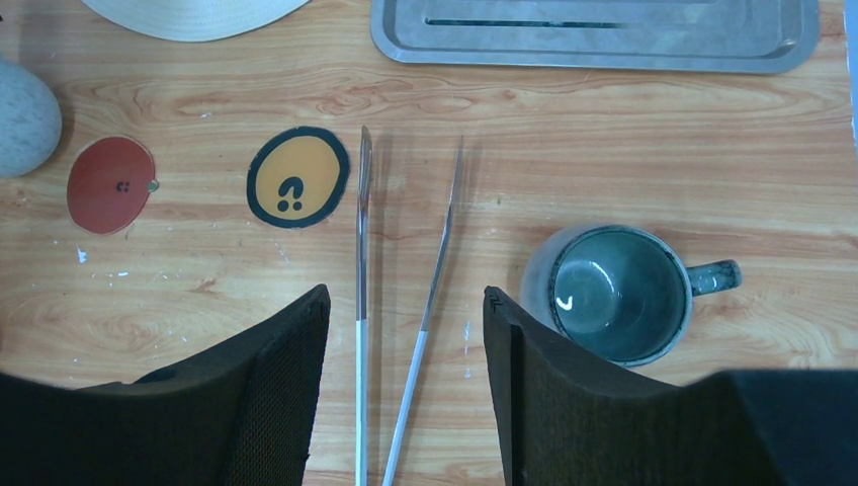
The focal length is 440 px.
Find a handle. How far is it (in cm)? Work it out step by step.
Location: (716, 277)
Endpoints: (690, 282), (741, 271)
Size in pixels = sqrt((741 - 690)^2 + (282 - 271)^2) = 52 px
True size ≈ 3.0 cm
Depth = focal length * true size / size in pixels = 440 * 3.0 / 52 = 25.4 cm
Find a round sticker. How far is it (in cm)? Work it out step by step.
Location: (298, 166)
Endpoints: (248, 177), (347, 177)
Size in pixels = 347 - 248 = 99 px
True size ≈ 8.5 cm
Depth = focal length * true size / size in pixels = 440 * 8.5 / 99 = 37.8 cm
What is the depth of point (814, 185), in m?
0.327
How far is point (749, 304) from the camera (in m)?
0.319
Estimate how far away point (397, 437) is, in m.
0.319
